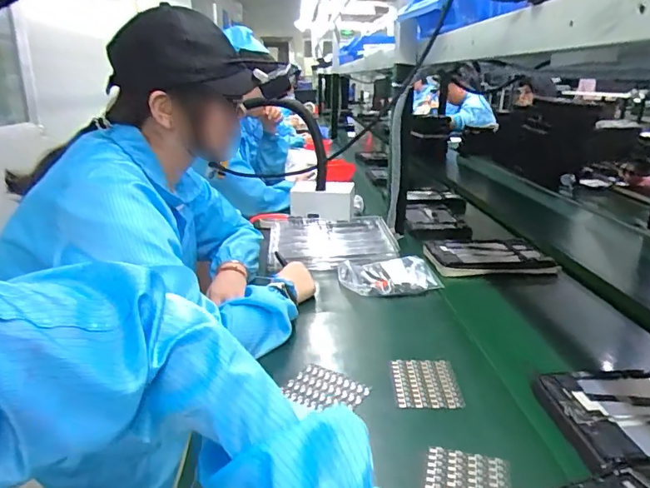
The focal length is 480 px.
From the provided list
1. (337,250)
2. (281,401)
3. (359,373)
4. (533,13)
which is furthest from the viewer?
(337,250)

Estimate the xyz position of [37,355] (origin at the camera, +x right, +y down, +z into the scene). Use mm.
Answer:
(-165, 64, 273)

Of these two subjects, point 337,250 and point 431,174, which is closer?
point 337,250

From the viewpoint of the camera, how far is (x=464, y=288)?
881 millimetres

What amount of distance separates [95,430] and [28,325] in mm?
79

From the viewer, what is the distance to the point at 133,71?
72.8 centimetres

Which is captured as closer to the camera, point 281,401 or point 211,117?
point 281,401

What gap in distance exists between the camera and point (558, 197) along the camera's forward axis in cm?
162.5

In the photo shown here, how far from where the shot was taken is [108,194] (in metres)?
0.65

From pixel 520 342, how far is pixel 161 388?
598 mm

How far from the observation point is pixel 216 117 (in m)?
0.75

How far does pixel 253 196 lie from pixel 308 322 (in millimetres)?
639

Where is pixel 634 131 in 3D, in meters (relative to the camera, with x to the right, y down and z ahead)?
(1.348, -0.487, 2.069)

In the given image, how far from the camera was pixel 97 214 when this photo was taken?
0.65m

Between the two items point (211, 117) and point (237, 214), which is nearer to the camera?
point (211, 117)

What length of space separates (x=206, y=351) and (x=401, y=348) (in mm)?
397

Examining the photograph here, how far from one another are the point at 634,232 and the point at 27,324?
4.409ft

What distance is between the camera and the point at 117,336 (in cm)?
33.3

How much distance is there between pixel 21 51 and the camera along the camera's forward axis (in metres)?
1.78

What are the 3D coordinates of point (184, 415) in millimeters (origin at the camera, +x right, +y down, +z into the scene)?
(-101, 124, 343)

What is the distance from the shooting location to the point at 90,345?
0.31 metres

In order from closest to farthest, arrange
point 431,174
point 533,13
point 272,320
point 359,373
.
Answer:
1. point 533,13
2. point 359,373
3. point 272,320
4. point 431,174

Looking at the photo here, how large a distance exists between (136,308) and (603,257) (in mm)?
1245
